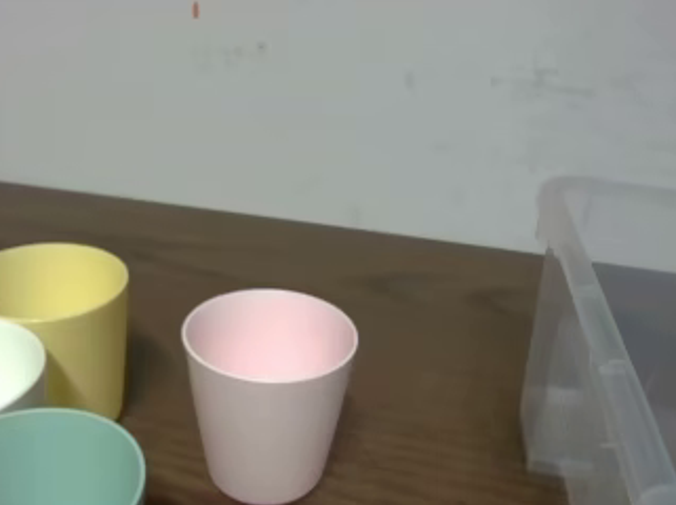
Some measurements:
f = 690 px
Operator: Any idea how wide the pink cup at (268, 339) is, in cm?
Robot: 6.7 cm
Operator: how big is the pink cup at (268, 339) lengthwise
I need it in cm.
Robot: 10.0 cm
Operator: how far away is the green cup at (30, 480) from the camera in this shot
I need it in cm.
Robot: 25.4 cm
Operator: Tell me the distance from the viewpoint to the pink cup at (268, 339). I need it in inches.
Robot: 13.5 in
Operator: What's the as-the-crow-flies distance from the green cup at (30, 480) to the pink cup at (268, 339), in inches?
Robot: 5.1 in
